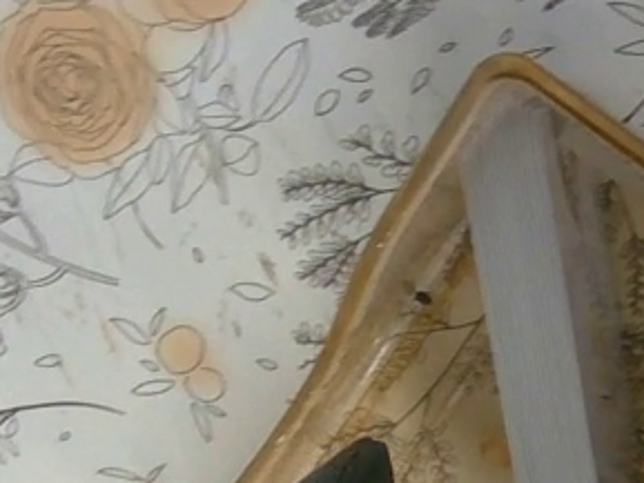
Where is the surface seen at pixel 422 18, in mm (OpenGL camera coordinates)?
(21, 46, -206)

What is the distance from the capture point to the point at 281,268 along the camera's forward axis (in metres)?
0.23

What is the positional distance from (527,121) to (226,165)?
0.326ft

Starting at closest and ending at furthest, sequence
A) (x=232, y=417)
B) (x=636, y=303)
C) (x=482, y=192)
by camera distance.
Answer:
(x=482, y=192) < (x=636, y=303) < (x=232, y=417)

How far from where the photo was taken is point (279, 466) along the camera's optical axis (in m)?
0.24

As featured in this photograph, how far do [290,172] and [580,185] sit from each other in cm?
6.4

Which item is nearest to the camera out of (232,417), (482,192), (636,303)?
(482,192)

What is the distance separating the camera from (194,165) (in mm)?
230

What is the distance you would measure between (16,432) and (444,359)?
0.370ft

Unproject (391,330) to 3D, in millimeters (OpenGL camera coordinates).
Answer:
(16, -20, -220)

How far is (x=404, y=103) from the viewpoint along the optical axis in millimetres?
210

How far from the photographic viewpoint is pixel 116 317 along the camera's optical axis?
9.59 inches

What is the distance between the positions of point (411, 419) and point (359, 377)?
1.5cm

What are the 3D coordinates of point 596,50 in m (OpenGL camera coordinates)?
(0.056, 0.039, -0.194)

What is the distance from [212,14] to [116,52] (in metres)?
0.02

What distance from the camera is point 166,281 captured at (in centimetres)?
23.8

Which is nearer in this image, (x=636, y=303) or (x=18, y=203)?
(x=636, y=303)

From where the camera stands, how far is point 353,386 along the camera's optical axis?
226mm

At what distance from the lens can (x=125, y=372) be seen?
24.6 cm

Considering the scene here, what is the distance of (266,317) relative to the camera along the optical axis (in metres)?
0.23

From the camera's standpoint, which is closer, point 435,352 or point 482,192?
point 482,192

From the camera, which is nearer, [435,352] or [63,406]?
[435,352]

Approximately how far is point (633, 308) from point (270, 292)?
0.272 feet
